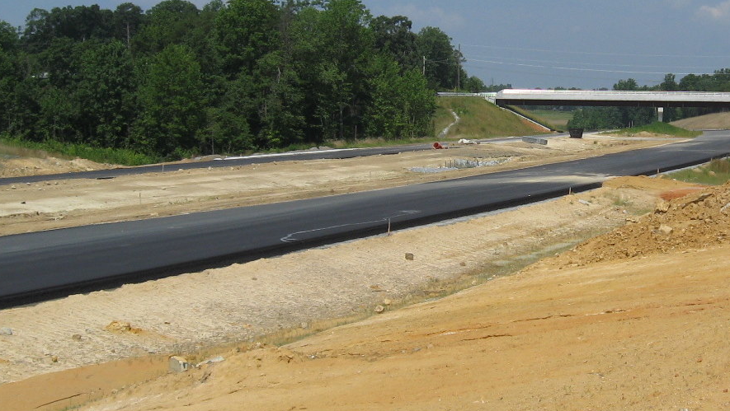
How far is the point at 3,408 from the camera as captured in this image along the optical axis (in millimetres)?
12262

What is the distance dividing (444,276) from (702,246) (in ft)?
21.9

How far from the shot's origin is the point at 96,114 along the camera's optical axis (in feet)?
237

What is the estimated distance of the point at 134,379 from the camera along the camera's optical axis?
44.4 feet

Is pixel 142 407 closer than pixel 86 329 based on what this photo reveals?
Yes

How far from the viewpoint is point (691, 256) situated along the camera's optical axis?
17894 millimetres

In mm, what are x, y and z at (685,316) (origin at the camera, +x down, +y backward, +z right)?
(1601, -11439, 4587)

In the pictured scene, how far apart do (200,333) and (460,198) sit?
18985mm

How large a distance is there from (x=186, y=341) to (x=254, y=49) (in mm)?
63024

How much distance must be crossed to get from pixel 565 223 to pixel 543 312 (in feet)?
54.9

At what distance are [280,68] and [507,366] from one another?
69.4m

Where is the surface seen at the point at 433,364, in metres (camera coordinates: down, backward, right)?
(2.04, -10.48, 0.88)

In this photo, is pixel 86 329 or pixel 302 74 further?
pixel 302 74

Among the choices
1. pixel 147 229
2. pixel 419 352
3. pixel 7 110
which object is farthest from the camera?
pixel 7 110

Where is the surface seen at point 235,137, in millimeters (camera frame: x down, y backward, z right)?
(-5899, -71751, -11215)

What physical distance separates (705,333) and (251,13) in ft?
230

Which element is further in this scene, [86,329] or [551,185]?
[551,185]

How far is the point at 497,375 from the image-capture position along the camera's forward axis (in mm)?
9540

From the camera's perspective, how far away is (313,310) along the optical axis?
18390 millimetres

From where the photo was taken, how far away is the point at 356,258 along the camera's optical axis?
22.2 m

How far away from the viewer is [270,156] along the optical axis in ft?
199

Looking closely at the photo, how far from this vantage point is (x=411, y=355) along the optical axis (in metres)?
11.5

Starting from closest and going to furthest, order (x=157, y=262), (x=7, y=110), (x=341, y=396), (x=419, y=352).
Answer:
1. (x=341, y=396)
2. (x=419, y=352)
3. (x=157, y=262)
4. (x=7, y=110)
